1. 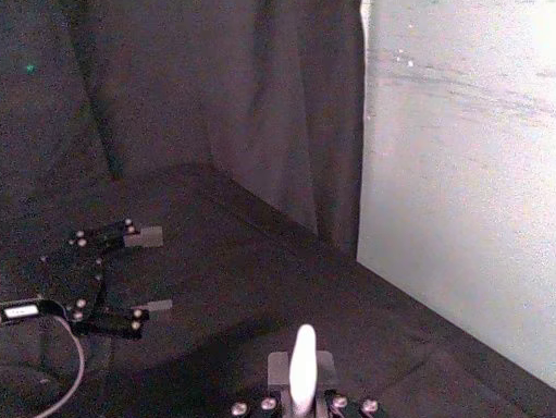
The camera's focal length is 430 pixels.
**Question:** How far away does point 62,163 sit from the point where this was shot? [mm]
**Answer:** 736

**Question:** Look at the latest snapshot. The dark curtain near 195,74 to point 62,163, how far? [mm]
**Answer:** 283

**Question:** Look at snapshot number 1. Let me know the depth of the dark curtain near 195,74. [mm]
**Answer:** 777

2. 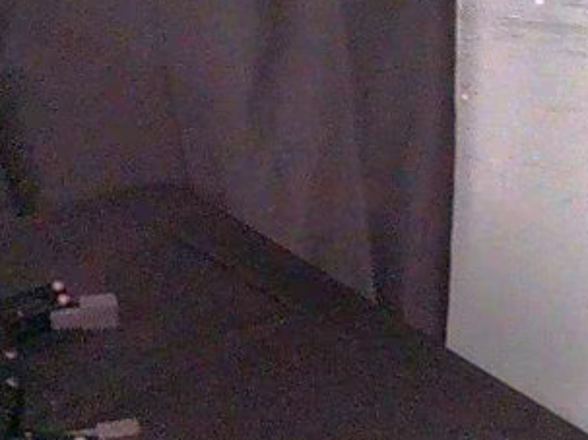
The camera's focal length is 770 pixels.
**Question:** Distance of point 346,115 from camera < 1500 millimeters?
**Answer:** Yes

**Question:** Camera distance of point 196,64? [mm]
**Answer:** 832

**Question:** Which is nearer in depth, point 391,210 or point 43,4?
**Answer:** point 43,4

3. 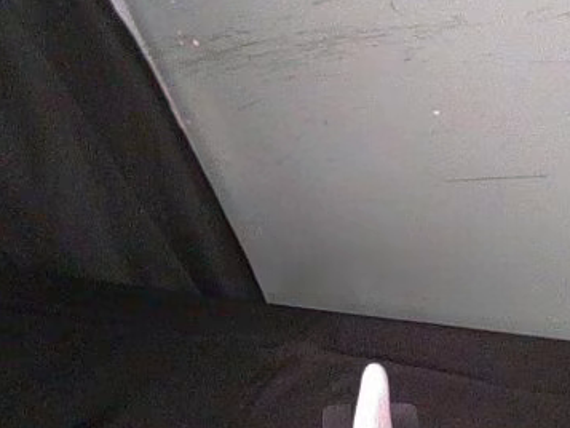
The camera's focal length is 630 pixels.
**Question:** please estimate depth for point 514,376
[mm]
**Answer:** 391

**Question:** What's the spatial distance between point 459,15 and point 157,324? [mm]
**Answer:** 436

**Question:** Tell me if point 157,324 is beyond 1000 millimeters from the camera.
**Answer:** No

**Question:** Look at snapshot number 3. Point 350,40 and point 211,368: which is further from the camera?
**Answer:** point 350,40

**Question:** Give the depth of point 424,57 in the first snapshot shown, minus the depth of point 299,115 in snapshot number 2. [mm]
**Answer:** -164

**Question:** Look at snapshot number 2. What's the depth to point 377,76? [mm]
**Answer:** 858

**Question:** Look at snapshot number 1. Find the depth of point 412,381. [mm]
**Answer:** 383

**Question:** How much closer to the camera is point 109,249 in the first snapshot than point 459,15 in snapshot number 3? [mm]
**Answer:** 253

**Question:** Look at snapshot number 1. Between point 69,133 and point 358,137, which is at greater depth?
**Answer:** point 358,137

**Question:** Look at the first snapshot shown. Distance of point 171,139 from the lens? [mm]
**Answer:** 821

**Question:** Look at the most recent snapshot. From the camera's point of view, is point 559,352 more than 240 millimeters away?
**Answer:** Yes

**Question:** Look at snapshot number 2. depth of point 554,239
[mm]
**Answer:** 832

